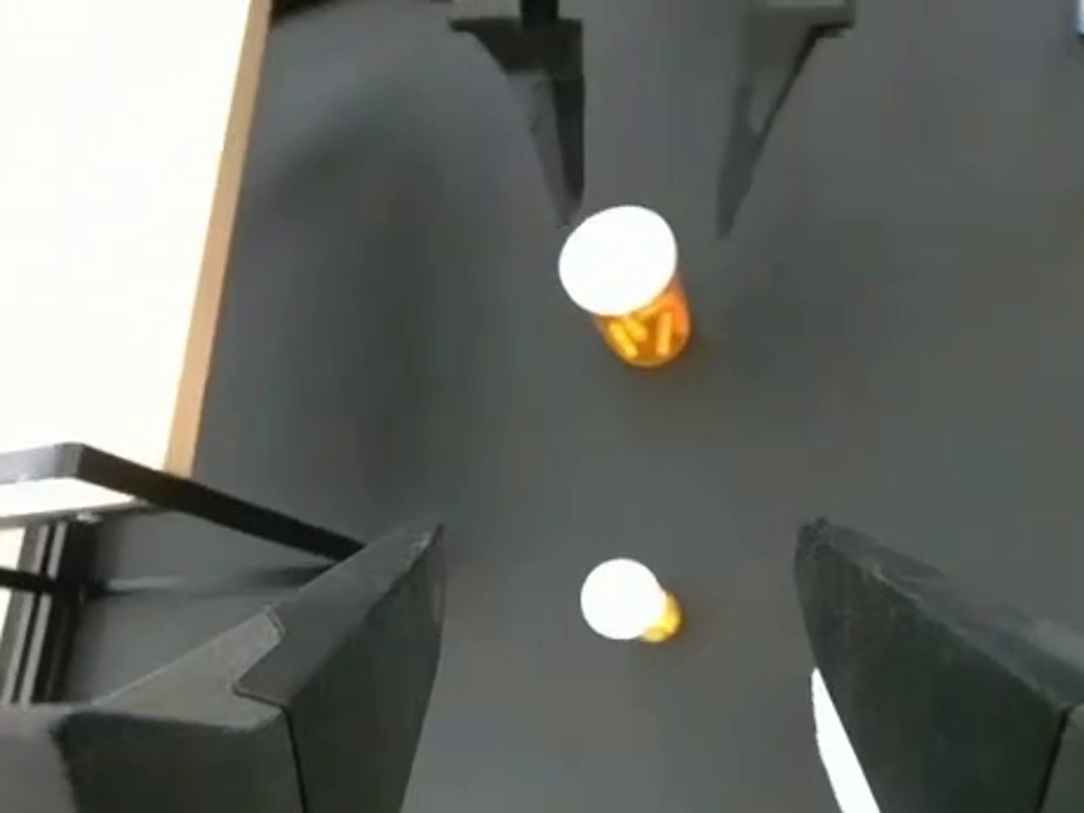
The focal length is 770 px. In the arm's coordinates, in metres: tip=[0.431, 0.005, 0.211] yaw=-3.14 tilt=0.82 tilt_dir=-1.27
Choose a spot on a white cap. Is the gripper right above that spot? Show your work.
White cap: pixel (619, 257)
Where the gripper would land: (743, 696)
Offset right in the image ≈ -0.025 m
Offset up in the image ≈ 0.158 m
Image right, in the arm's axes = (cos(yaw), sin(yaw)) = (cos(-3.14), sin(-3.14)) = (-1.000, -0.002)
Image up, in the arm's axes = (-sin(yaw), cos(yaw)) = (0.002, -1.000)
Move = offset right × image right + offset up × image up = -0.025 × (-1.000, -0.002) + 0.158 × (0.002, -1.000) = (0.025, -0.158) m
Target = tip + move = (0.431, 0.005) + (0.025, -0.158) = (0.456, -0.153) m
Distance to move = √(0.025² + (-0.158)²) = 0.160 m
Lined up (within 0.02 m)? 0.160 ≥ 0.02, so no
